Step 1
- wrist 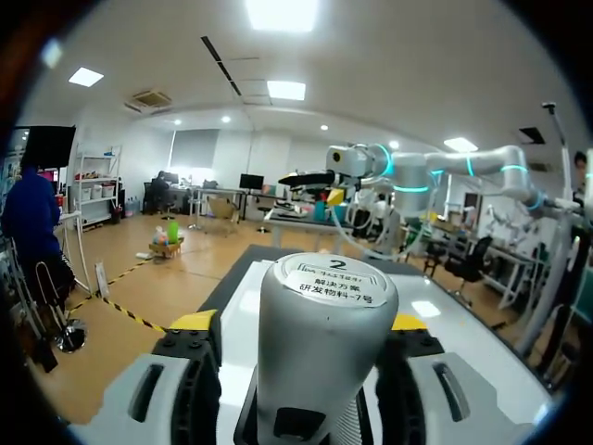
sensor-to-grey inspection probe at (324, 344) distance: 0.06m.
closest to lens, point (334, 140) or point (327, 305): Point (327, 305).
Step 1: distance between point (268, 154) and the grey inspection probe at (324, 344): 5.17m.
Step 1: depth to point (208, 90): 2.52m.
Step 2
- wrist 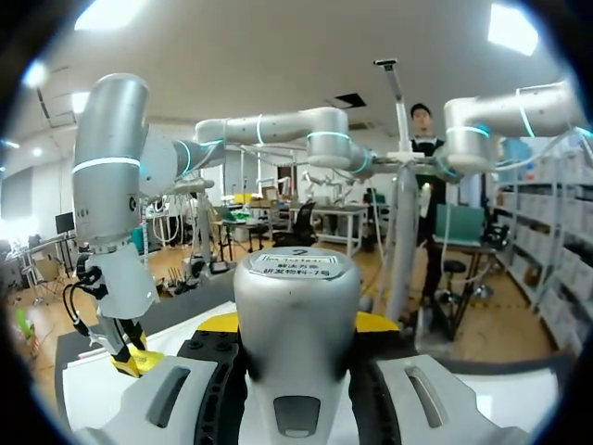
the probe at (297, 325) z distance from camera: 0.06m.
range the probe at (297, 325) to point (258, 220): 2.25m.
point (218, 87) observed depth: 2.09m.
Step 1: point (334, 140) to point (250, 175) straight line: 2.42m.
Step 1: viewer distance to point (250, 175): 4.47m.
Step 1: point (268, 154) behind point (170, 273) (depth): 3.00m.
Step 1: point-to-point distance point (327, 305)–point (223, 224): 4.32m.
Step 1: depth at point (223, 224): 4.03m.
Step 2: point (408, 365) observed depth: 0.05m.
